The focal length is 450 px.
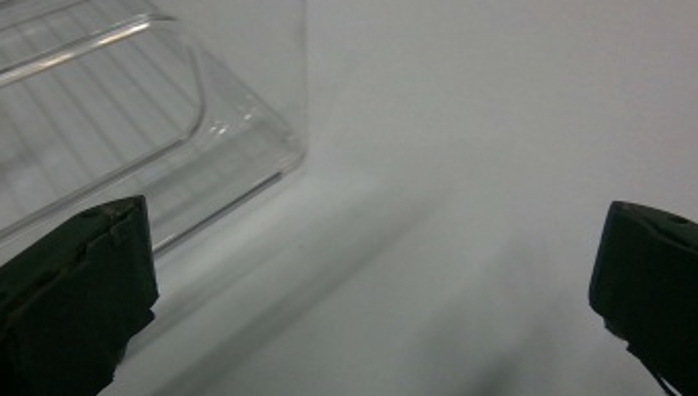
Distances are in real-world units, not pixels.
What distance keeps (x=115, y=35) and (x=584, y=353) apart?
20.1cm

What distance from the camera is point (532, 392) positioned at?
0.11 m

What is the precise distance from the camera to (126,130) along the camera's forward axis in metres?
0.15

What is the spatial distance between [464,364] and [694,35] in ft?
0.63

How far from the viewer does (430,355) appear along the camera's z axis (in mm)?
115

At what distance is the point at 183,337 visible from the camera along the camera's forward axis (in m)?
0.11

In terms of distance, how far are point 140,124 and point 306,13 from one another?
89mm

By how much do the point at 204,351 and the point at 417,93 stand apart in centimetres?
11.8

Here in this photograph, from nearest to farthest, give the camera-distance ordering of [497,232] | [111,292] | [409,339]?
[111,292] → [409,339] → [497,232]

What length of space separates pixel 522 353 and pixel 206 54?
15.4cm

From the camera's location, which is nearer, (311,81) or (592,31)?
(311,81)

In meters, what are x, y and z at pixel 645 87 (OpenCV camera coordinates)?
(0.119, -0.045, 0.183)

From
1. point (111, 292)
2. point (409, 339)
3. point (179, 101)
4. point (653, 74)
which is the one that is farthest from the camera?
point (653, 74)

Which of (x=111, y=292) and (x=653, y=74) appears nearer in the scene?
(x=111, y=292)

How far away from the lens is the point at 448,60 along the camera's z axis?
0.18 m

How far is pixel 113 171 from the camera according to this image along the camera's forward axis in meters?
0.14

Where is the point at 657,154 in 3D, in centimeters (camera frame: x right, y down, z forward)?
(10.9, -1.5, 16.2)

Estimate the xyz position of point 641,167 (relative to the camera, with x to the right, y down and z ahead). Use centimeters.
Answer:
(10.1, -1.1, 15.8)

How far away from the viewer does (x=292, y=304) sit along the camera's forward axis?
0.12m

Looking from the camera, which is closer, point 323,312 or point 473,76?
point 323,312

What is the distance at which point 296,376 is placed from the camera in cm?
11.0

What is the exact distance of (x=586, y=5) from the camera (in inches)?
8.47

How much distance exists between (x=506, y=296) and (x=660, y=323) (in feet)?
0.17
